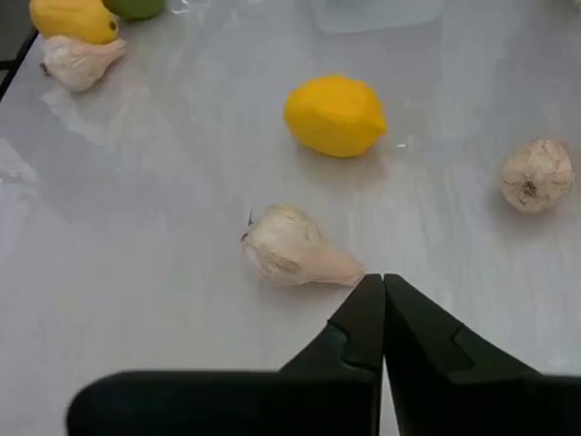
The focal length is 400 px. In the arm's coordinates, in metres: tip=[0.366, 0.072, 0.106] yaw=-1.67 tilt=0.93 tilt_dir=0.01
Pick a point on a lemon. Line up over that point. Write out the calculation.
Lemon: pixel (334, 119)
Going straight down, the gripper lands at: (398, 370)
Gap right in the picture: about -0.029 m
Gap up in the picture: about 0.137 m
Picture right, in the arm's axes = (cos(yaw), sin(yaw)) = (cos(-1.67), sin(-1.67)) = (-0.099, -0.995)
Picture up, in the arm's axes = (-sin(yaw), cos(yaw)) = (0.995, -0.099)
Move = gap right * picture right + gap up * picture up = -0.029 * (-0.099, -0.995) + 0.137 * (0.995, -0.099) = (0.139, 0.015) m
New position = tip + move = (0.366, 0.072) + (0.139, 0.015) = (0.505, 0.087) m
Distance to move = sqrt(0.139^2 + 0.015^2) = 0.140 m
Lined up already (within 0.02 m)? 0.140 >= 0.02, so no
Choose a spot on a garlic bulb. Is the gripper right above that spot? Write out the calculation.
Garlic bulb: pixel (75, 62)
Going straight down, the gripper lands at: (398, 370)
Gap right in the picture: about -0.234 m
Gap up in the picture: about 0.223 m
Picture right, in the arm's axes = (cos(yaw), sin(yaw)) = (cos(-1.67), sin(-1.67)) = (-0.099, -0.995)
Picture up, in the arm's axes = (-sin(yaw), cos(yaw)) = (0.995, -0.099)
Move = gap right * picture right + gap up * picture up = -0.234 * (-0.099, -0.995) + 0.223 * (0.995, -0.099) = (0.245, 0.211) m
New position = tip + move = (0.366, 0.072) + (0.245, 0.211) = (0.611, 0.283) m
Distance to move = sqrt(0.245^2 + 0.211^2) = 0.323 m
Lined up (within 0.02 m)? 0.323 >= 0.02, so no
